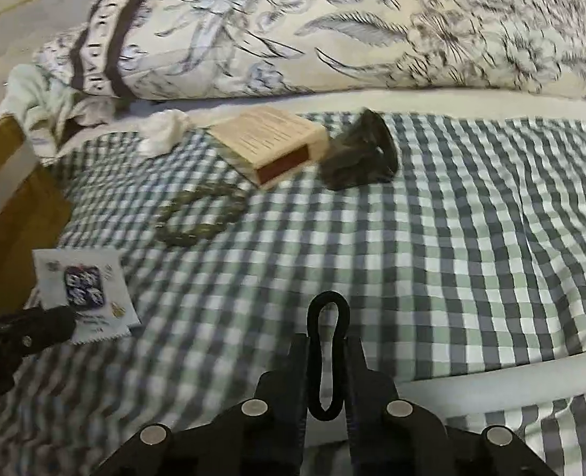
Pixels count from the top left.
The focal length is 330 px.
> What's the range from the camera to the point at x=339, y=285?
Roughly 0.194 meters.
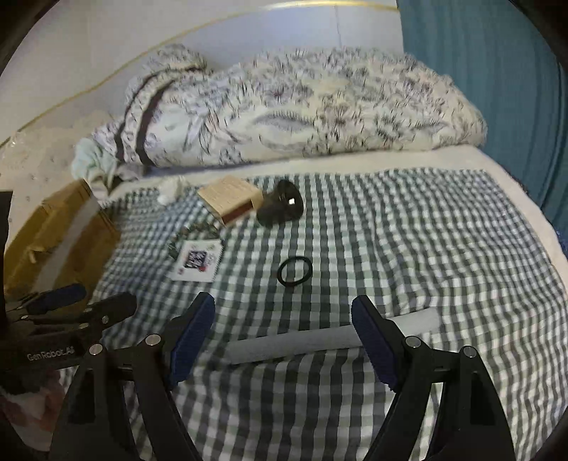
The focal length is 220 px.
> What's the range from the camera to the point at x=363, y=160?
Roughly 0.414 meters.
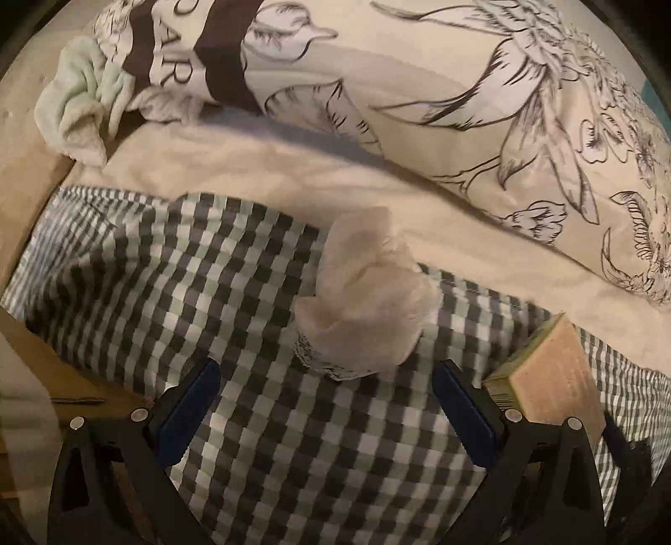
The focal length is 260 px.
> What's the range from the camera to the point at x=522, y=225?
Roughly 0.147 meters.
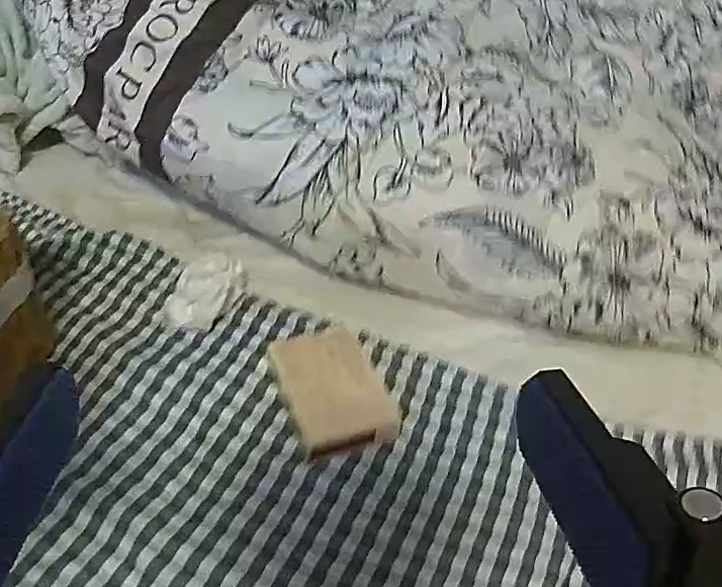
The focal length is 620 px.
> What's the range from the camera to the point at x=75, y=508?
Roughly 0.398 meters.
